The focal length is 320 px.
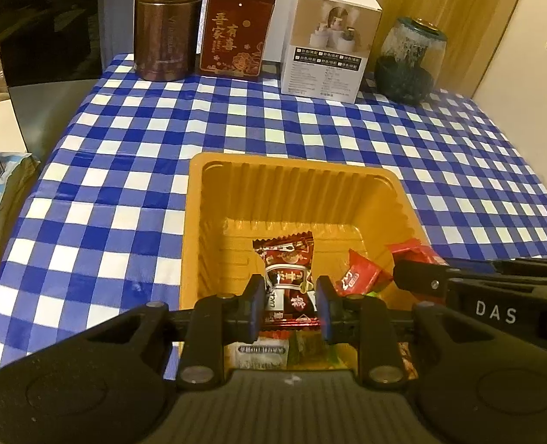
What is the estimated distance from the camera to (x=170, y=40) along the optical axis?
1.420 feet

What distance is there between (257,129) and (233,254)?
208 millimetres

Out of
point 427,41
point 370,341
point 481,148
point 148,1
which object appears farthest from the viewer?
point 481,148

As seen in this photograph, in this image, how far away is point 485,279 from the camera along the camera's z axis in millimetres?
120

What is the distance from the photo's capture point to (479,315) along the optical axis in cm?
10.9

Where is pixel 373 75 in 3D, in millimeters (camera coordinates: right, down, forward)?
(206, -305, 600)

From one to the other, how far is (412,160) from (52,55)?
2.590ft

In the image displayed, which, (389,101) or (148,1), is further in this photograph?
(389,101)

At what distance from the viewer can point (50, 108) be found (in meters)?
0.64

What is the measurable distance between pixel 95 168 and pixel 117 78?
230mm

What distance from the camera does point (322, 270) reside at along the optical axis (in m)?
0.31

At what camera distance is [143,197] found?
323mm

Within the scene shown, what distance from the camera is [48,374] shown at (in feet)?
0.17

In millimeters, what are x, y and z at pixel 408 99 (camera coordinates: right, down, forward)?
(260, -235, 555)

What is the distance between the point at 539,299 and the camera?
83 mm

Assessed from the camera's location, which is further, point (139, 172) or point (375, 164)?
point (375, 164)

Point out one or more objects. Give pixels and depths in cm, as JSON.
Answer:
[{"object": "white carton", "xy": [329, 39], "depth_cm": 43.4}, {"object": "brown canister", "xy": [169, 23], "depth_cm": 41.1}, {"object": "yellow plastic tray", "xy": [292, 166], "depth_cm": 30.1}, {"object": "dark red wrapped candy", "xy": [290, 272], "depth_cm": 16.0}, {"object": "red tin", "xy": [238, 32], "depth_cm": 44.9}, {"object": "white-green packet", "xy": [259, 352], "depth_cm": 22.6}]

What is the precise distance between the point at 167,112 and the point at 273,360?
36.0 cm
